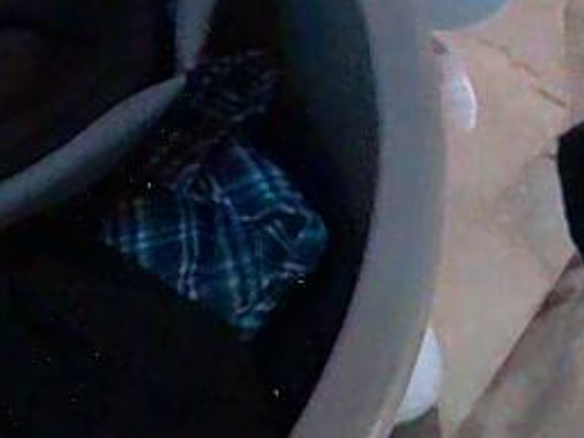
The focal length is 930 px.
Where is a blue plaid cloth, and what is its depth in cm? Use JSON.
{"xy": [229, 238], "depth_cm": 26.2}
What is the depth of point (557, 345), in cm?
74.8
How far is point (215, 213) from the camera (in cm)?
26.7
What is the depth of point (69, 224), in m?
0.262
